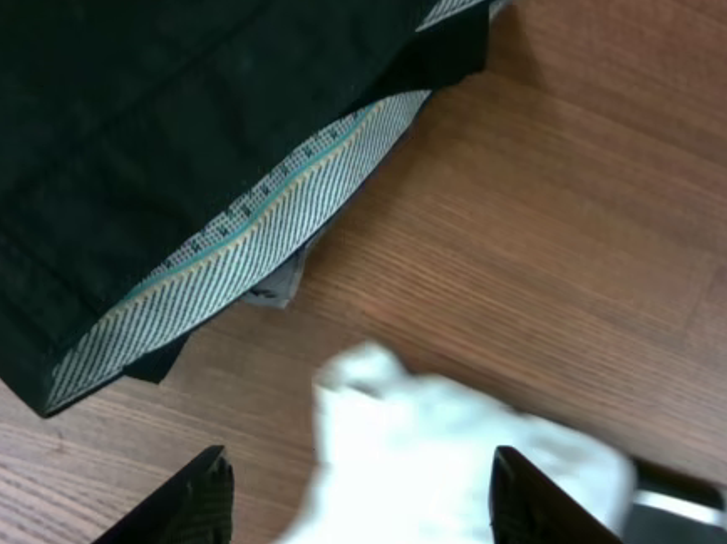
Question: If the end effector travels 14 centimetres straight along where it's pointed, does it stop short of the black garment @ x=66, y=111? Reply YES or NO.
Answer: NO

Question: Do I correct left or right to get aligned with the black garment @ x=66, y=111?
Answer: left

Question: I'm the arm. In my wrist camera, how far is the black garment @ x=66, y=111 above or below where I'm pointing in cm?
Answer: 5.0 up

